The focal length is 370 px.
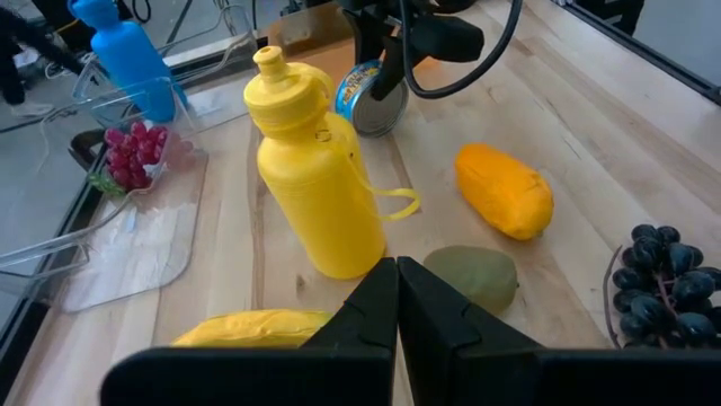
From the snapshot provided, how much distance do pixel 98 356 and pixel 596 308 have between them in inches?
16.63

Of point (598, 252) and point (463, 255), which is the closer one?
point (463, 255)

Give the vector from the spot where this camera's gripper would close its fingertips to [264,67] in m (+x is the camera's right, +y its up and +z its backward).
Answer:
(-0.066, 0.098, -0.096)

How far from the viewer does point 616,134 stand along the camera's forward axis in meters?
0.370

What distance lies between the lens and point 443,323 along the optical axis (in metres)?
0.067

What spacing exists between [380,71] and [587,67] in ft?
0.901

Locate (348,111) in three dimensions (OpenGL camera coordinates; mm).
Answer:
(-17, 106, -405)

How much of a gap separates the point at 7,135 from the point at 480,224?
3973 millimetres

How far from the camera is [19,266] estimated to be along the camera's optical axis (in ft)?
0.983

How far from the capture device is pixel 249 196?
16.98 inches

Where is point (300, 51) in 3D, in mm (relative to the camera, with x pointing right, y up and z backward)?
(-101, 248, -581)

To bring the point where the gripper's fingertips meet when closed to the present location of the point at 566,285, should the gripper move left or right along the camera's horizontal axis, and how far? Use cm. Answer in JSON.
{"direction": "right", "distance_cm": 14.6}

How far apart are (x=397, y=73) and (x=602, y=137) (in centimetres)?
22.1

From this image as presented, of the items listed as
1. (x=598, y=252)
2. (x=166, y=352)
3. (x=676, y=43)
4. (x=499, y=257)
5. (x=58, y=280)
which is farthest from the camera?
(x=676, y=43)

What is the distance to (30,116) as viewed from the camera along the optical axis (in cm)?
304.1

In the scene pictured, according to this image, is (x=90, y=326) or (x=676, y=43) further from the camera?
(x=676, y=43)

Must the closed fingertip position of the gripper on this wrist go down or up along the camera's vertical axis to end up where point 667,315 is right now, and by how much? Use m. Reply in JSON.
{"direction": "down", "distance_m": 0.048}

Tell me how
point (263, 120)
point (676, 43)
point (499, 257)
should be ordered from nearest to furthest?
point (263, 120) < point (499, 257) < point (676, 43)

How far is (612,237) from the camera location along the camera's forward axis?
298 millimetres

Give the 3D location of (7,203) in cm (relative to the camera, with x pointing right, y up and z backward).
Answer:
(-220.8, 1.9, -223.9)

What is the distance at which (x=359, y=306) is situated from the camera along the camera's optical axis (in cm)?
7.3

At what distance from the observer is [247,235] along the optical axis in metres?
0.391

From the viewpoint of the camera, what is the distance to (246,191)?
1.439 feet

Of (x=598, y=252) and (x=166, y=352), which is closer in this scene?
(x=166, y=352)

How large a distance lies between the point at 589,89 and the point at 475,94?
0.129 m

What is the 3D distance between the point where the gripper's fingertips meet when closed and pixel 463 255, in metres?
0.173

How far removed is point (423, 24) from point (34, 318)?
47.2cm
